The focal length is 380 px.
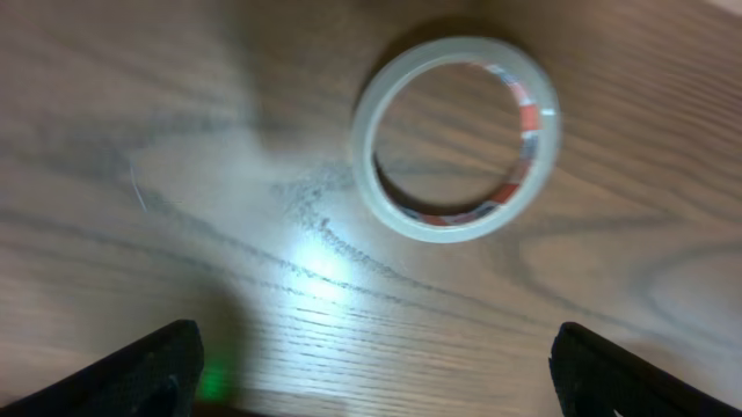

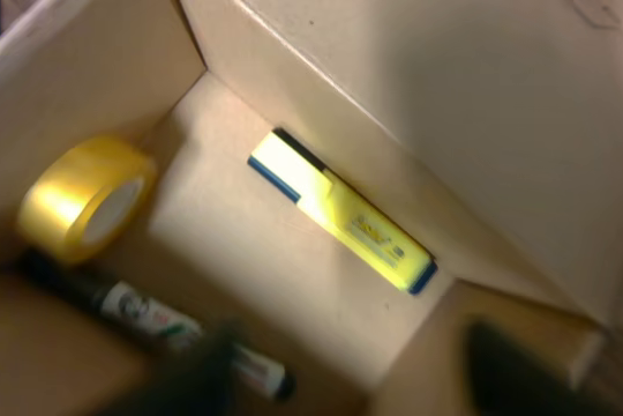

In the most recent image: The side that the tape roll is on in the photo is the left.
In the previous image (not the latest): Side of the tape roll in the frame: right.
